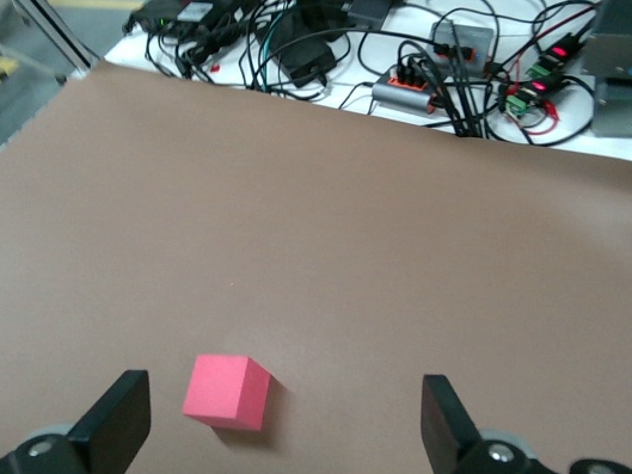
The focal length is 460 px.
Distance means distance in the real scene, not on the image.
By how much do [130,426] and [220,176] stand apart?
595 millimetres

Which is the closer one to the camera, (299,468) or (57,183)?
(299,468)

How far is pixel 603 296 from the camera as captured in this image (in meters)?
0.440

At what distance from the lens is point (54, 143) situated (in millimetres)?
906

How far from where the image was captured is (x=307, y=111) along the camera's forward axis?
2.372ft

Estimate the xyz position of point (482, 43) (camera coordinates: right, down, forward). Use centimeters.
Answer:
(23.3, -27.1, 63.9)

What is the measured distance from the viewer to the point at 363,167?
62.4 cm

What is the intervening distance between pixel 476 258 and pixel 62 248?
2.015 feet

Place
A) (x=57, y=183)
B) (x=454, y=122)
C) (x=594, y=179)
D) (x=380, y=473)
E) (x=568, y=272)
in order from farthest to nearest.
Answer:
1. (x=57, y=183)
2. (x=454, y=122)
3. (x=594, y=179)
4. (x=568, y=272)
5. (x=380, y=473)

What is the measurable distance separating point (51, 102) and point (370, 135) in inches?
30.26

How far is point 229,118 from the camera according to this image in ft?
2.544

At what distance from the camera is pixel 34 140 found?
0.940m

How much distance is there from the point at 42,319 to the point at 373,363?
19.00 inches

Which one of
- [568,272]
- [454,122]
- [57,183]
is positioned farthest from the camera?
[57,183]

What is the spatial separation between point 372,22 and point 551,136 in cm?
38.2

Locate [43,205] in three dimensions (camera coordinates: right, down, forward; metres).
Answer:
(-0.477, -0.055, 0.803)

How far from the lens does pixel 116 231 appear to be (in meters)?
0.708

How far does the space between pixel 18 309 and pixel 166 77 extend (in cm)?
50.7

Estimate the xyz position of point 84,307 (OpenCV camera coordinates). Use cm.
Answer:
(-32.3, 9.8, 64.3)

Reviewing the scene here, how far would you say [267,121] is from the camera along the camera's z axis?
74.1 centimetres

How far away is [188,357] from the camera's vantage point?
1.796 ft

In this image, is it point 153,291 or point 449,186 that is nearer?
point 449,186

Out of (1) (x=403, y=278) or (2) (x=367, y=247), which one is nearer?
(1) (x=403, y=278)
